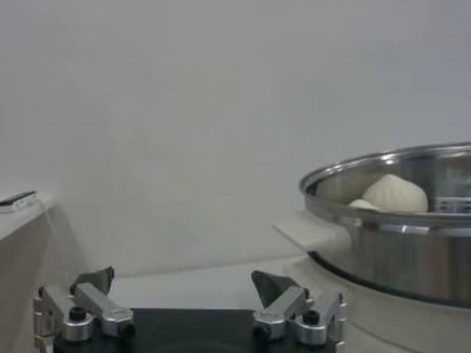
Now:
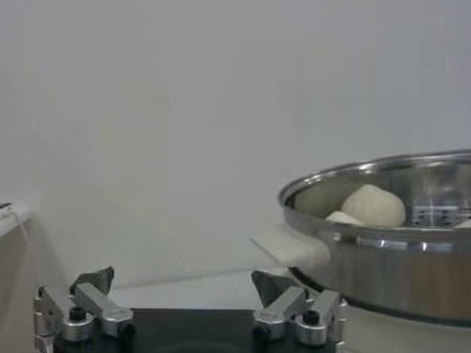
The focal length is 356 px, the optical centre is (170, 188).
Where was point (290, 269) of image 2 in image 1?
[310, 255]
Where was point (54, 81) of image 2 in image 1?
[78, 72]
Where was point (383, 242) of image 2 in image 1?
[404, 227]
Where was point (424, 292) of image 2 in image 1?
[444, 275]
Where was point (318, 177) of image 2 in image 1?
[339, 166]
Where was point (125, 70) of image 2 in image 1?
[148, 62]
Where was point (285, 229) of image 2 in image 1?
[306, 216]
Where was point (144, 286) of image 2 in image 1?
[164, 274]
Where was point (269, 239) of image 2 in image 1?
[291, 225]
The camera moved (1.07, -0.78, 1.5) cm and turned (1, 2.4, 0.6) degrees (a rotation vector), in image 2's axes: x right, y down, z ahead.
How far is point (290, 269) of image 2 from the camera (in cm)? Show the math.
Same point in image 1: (310, 255)
Lens distortion: small
With the camera's turn undone = (310, 255) rotated by (-1, -2.4, -0.6) degrees = (294, 259)
Disparity in y = 259 − 269 = -10 px
Pixels from centre = 259 − 188 = 71 px
Depth = (focal length × move down − pixels from centre × move ahead) / disparity = (356 × (-0.78) − 71 × 1.5) / (-10) = (-277.68 − 106.5) / (-10) = -384.18 / (-10) = 38.4 cm
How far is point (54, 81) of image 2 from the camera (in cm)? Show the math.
Same point in image 1: (78, 72)
Lens distortion: small
With the camera's turn undone = (78, 72) rotated by (-1, -2.4, -0.6) degrees = (61, 79)
Disparity in x = 61 − 54 = 7 px, too small to triangulate
Depth by eye ≈ 68.1 cm
